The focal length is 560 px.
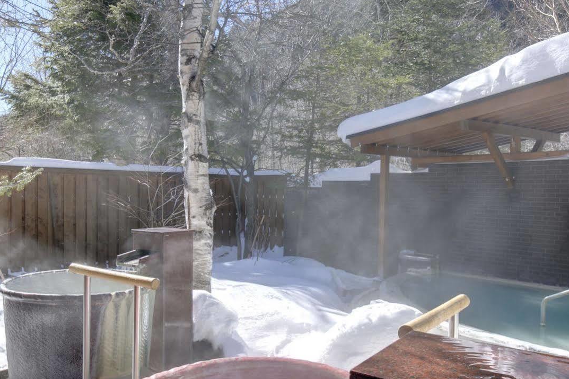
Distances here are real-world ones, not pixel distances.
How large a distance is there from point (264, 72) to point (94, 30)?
3836mm

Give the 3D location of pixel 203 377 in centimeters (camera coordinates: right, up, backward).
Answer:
(-30, -70, -198)

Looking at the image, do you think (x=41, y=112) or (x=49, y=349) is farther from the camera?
(x=41, y=112)

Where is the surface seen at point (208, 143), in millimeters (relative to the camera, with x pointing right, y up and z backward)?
(-1649, 958, -12035)

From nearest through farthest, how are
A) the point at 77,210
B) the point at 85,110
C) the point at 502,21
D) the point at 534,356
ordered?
the point at 534,356 < the point at 77,210 < the point at 85,110 < the point at 502,21

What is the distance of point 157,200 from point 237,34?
176 inches

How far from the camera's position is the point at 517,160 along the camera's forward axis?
390 inches

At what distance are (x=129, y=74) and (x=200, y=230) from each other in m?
6.37

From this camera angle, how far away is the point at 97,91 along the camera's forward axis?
1160 cm

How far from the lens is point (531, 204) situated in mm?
9850

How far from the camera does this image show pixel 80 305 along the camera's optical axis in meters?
3.25

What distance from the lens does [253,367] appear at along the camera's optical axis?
6.90ft

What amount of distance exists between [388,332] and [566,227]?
259 inches

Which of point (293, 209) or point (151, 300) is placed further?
point (293, 209)

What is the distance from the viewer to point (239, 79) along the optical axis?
41.3ft

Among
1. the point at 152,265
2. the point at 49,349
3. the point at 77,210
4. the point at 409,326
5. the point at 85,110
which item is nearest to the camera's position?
the point at 409,326

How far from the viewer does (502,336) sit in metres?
5.32

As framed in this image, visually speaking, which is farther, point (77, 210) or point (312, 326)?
point (77, 210)

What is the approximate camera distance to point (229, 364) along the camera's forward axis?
2.08 metres

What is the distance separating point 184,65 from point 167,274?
2859mm

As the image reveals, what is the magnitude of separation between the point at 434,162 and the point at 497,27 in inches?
260

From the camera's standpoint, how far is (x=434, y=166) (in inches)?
452

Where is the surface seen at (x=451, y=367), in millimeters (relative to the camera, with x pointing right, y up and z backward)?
(306, -330, -1025)
